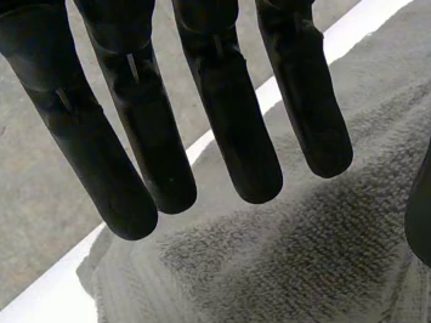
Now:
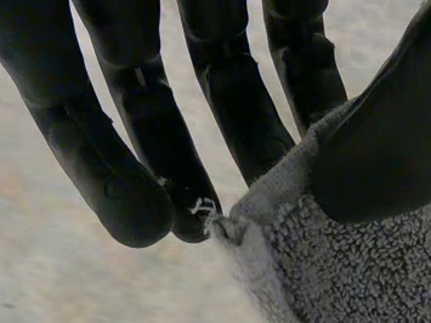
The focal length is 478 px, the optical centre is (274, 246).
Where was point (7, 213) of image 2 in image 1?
out of view
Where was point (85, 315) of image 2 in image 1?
out of view
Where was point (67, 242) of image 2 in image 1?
out of view
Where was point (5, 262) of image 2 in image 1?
out of view
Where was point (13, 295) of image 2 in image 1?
out of view
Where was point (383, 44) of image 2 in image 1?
out of view
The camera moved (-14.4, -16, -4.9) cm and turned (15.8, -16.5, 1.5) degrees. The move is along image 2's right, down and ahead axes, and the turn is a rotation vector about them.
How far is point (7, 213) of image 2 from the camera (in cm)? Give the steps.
In image 1: out of view, so can't triangulate
Depth by eye ≈ 62.5 cm
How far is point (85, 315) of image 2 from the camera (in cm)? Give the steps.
In image 1: out of view, so can't triangulate
Depth by eye ≈ 63.1 cm
